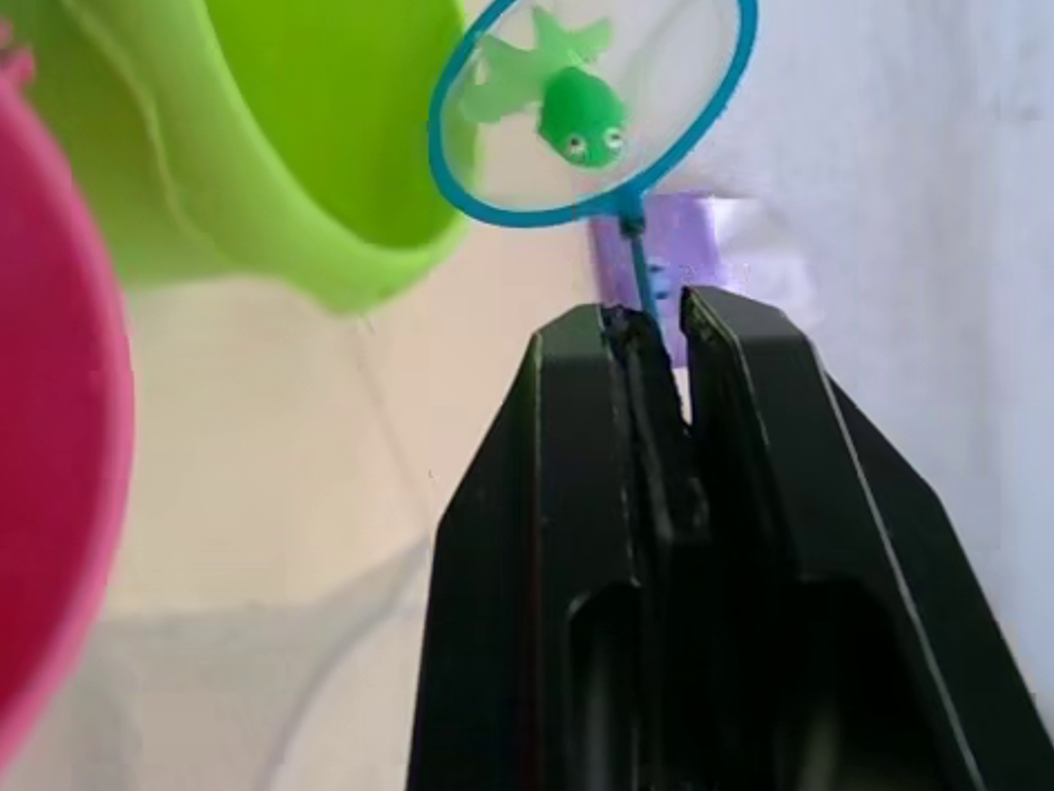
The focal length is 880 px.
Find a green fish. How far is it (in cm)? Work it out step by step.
Location: (579, 110)
Edges: (480, 50), (624, 104)
Size in pixels = √((624 - 480)² + (104 - 50)²) = 154 px
True size ≈ 3.2 cm
Distance = focal length × true size / size in pixels = 880 × 3.2 / 154 = 18.3 cm
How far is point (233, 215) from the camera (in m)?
0.167
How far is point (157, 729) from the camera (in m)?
0.223
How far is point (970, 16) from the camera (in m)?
0.552
